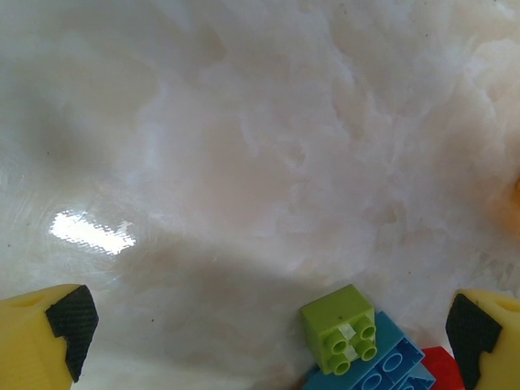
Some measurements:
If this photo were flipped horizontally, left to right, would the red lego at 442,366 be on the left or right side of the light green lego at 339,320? Left
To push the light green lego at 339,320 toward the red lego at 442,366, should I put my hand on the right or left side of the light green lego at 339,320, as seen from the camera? Left
